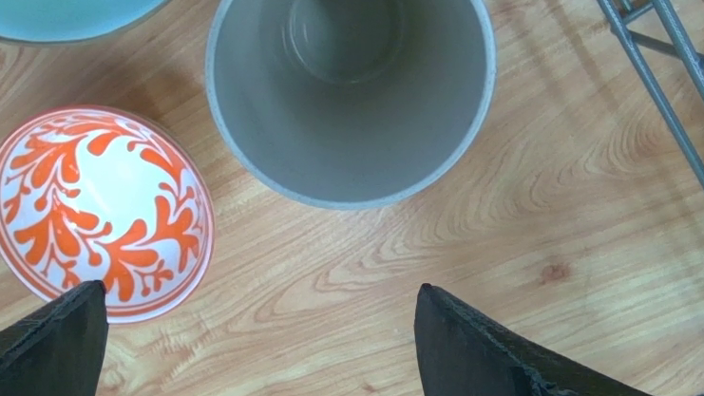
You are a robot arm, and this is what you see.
Which way the tall beige cup moves to reach the red-and-white bowl at 99,212, left or right in the image: left.
Toward the tall beige cup, the red-and-white bowl at 99,212 must move in the image in this vertical direction: up.
